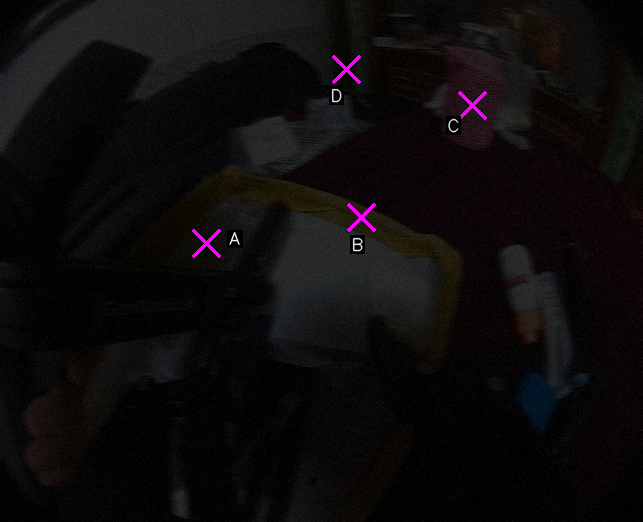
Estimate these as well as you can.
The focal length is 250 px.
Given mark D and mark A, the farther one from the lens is mark D.
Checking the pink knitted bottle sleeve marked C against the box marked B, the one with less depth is the box.
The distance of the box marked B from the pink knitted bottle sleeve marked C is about 10 in.
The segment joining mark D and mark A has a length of 60 in.
